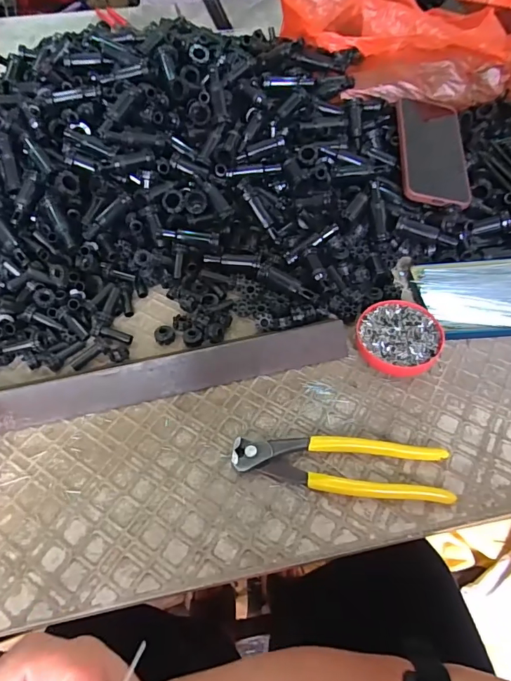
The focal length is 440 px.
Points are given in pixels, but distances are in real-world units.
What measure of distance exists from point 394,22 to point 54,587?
2.530ft

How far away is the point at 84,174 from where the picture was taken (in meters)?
0.498

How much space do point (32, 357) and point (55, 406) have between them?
0.061 metres

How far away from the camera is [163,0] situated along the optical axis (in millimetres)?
1355

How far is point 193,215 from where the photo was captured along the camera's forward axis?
49.3 cm

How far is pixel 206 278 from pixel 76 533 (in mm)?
266

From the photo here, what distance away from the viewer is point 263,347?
40.8cm

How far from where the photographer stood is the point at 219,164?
1.663ft

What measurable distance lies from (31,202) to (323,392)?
1.242 feet

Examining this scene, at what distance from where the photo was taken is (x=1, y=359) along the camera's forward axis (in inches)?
16.42

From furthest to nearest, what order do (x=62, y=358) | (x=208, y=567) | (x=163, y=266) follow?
(x=163, y=266) → (x=62, y=358) → (x=208, y=567)

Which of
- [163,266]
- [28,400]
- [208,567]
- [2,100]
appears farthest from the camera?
[2,100]

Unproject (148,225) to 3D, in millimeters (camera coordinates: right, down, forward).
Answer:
(-117, -126, 484)

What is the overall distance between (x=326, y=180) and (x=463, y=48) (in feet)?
0.952

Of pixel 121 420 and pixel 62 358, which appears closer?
pixel 121 420

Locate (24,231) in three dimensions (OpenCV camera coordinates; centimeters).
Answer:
(-25.5, -12.1, 48.9)

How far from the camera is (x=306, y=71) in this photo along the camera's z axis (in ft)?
1.985

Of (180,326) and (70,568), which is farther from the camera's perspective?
(180,326)

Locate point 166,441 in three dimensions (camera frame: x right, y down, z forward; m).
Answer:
(-0.075, 0.085, 0.370)

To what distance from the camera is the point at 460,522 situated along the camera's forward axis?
323mm

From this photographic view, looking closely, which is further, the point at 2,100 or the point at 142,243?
the point at 2,100

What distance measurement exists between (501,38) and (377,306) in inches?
17.08

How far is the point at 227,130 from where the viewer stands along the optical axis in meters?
0.526
